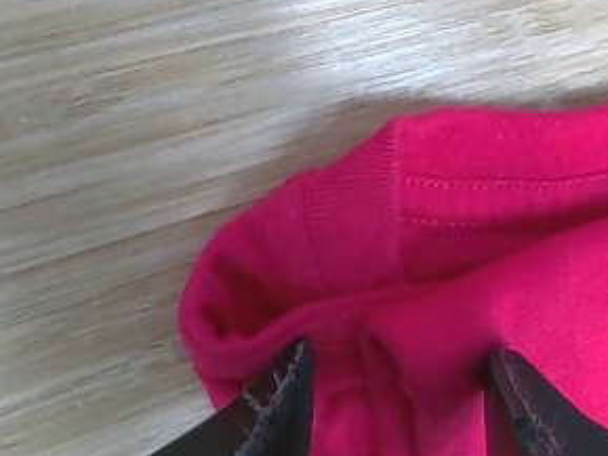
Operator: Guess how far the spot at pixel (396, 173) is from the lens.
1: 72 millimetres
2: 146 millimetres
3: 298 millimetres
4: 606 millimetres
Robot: 2: 146 millimetres
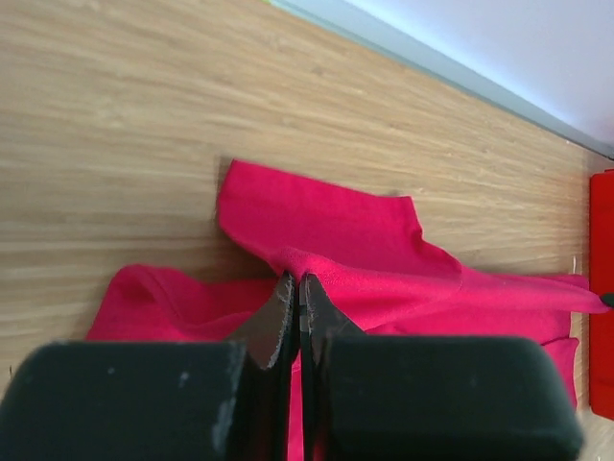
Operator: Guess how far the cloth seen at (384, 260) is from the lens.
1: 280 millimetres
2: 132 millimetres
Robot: 1: 280 millimetres
